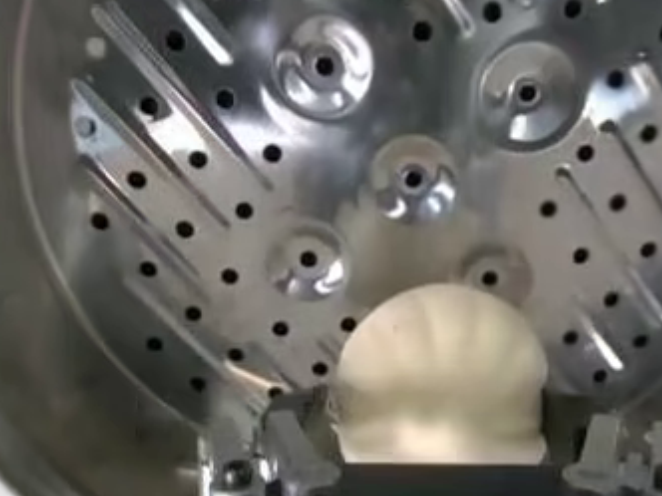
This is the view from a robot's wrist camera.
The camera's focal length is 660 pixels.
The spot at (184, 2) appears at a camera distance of 23 cm.
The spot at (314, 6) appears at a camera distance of 22 cm.
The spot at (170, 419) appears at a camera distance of 28 cm.
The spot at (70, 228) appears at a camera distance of 26 cm.
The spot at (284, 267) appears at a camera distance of 26 cm.
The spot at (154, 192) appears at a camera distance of 25 cm.
